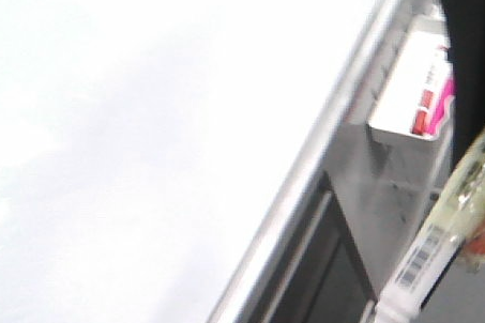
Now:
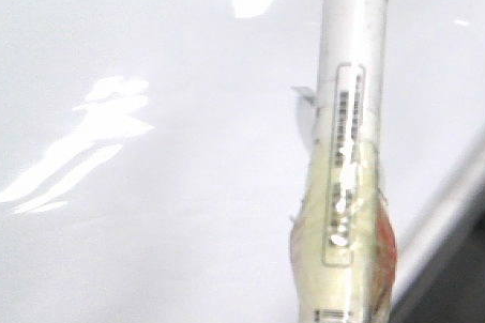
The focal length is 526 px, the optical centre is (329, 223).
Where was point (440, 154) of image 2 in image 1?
[245, 199]
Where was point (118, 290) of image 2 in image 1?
out of view
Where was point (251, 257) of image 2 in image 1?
out of view
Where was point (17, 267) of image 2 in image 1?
out of view
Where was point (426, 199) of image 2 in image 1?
[241, 240]
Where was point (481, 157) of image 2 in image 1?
[285, 191]
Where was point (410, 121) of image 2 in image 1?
[209, 178]
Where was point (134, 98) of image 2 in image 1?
out of view
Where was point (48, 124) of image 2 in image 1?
out of view
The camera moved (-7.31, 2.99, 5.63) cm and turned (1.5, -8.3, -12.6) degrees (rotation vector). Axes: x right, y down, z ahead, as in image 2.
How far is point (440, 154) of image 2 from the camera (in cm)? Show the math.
Same point in image 1: (245, 199)
Lens distortion: small
Without the rotation = (245, 199) rotated by (-1.5, 8.3, 12.6) degrees = (327, 204)
Parallax in x = 327 - 440 = -113 px
Pixels from centre = 327 - 329 = -2 px
Depth = (focal length * move right - pixels from centre * move ahead) / parallax = (526 * (-7.31) - (-2) * 5.63) / (-113) = (-3845.06 - (-11.26)) / (-113) = -3833.8 / (-113) = 33.9 cm
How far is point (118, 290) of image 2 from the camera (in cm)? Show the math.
Same point in image 1: out of view, so can't triangulate
Depth by eye: about 23.9 cm
